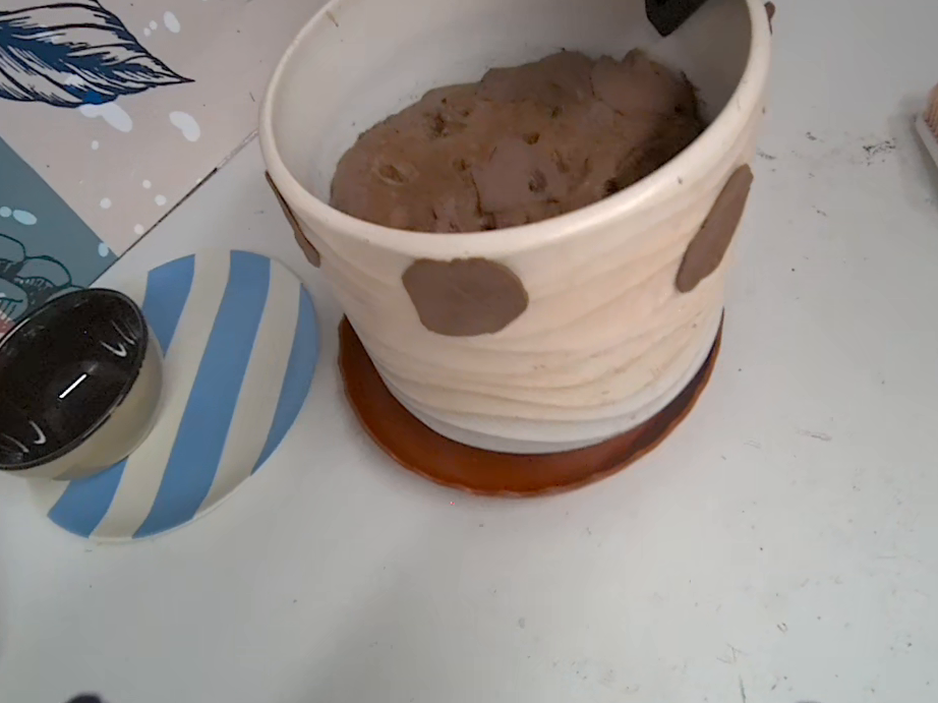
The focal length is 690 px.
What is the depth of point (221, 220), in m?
0.536
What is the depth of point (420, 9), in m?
0.354
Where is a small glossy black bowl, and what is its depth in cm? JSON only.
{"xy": [59, 409], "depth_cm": 41.9}
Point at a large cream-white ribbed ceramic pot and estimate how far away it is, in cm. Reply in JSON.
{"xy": [575, 307], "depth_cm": 24.0}
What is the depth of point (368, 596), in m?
0.343
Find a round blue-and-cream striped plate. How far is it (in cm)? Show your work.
Location: (229, 311)
Edges: (140, 537), (236, 250)
Size in pixels = √((236 − 140)² + (537 − 250)²) = 303 px
Actual size ≈ 19.6 cm
Depth = focal length × actual size ÷ size in pixels = 690 × 19.6 ÷ 303 = 44.6 cm
